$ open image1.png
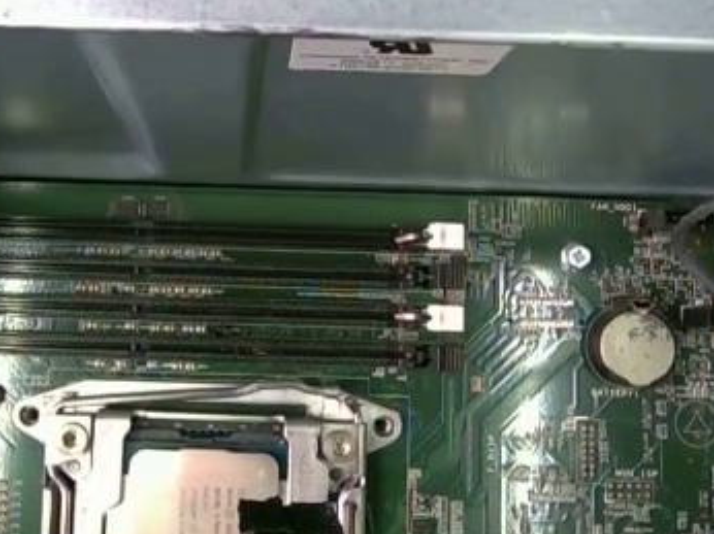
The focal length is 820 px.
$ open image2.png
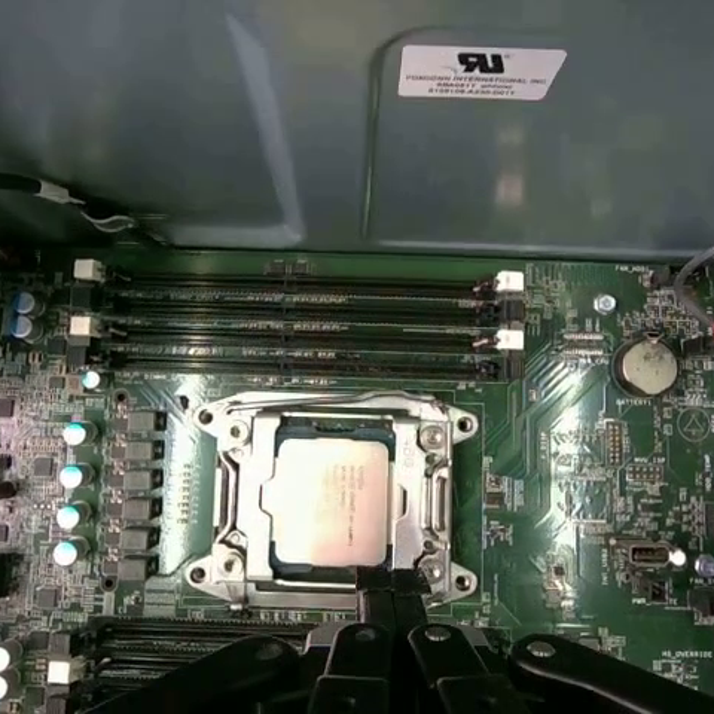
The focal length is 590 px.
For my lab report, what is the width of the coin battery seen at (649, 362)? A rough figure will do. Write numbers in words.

Two centimetres

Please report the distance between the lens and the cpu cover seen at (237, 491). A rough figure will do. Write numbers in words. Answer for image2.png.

Twenty-one centimetres

